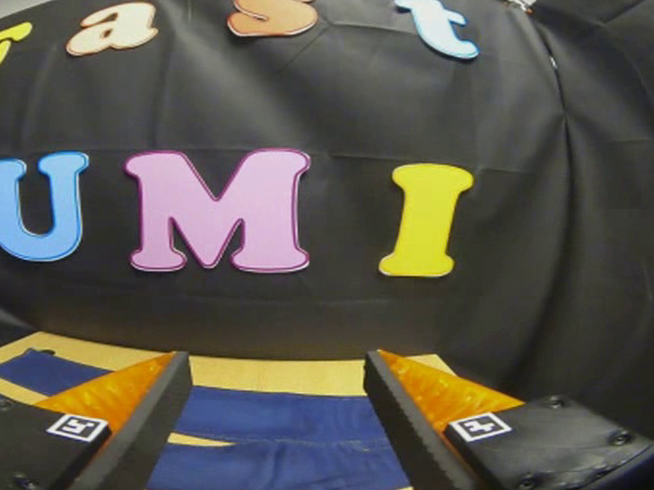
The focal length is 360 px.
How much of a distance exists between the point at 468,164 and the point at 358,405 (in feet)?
2.128

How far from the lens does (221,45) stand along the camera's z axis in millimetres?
608

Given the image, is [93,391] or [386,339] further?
[386,339]

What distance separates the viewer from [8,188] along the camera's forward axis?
557mm

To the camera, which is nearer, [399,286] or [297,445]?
[297,445]

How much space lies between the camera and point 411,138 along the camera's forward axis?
0.691 m

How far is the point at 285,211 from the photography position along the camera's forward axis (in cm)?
69.7

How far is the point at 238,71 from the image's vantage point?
62.5 cm

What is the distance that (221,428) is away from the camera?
1.904 feet

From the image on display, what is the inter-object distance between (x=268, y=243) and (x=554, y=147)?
77.0 cm

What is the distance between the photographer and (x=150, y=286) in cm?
69.9

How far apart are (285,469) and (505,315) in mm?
664

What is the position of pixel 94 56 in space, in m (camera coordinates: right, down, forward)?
(-0.504, -0.481, 0.536)

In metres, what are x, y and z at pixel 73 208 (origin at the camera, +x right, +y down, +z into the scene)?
(-0.545, -0.084, 0.605)

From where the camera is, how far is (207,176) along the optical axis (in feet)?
2.158

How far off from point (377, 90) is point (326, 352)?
0.681m

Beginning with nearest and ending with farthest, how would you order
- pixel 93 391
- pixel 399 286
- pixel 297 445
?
pixel 93 391
pixel 297 445
pixel 399 286
